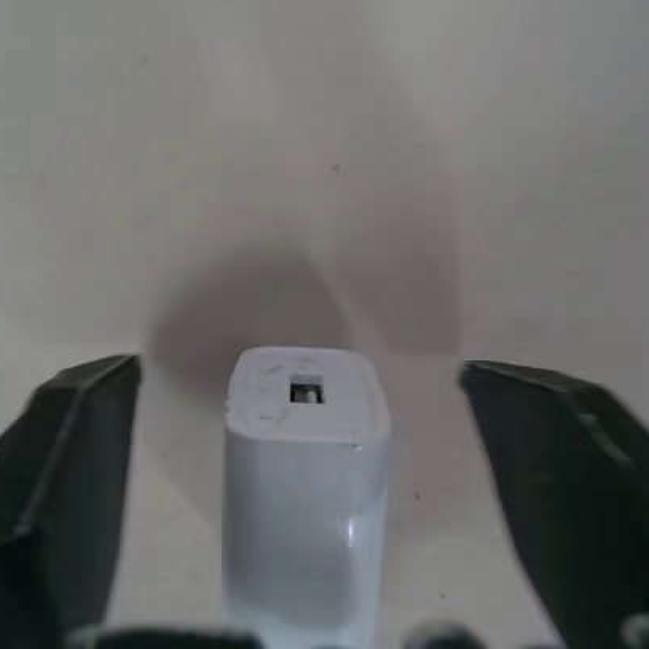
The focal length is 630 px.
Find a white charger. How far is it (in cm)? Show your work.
Pixel: (308, 421)
Edges: (223, 513), (384, 516)
Size in the image = √((384 - 223)² + (516 - 513)²) = 161 px
Physical size ≈ 2.2 cm
Distance = focal length · physical size / size in the image = 630 · 2.2 / 161 = 8.6 cm
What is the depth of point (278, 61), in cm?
10.2
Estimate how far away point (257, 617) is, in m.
0.087
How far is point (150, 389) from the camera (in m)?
0.116
